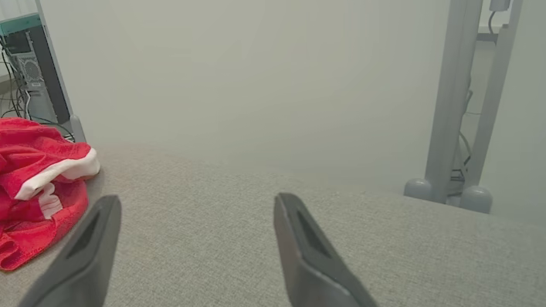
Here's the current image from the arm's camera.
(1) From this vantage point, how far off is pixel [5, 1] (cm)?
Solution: 155.8 cm.
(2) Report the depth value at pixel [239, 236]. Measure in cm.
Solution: 31.7 cm.
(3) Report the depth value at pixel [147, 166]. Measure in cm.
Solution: 46.2 cm.
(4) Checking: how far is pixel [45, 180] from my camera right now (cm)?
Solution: 31.7 cm.
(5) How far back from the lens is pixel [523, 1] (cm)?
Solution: 52.0 cm.
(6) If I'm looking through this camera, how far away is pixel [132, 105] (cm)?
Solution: 94.0 cm.
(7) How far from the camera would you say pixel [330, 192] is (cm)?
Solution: 39.8 cm.
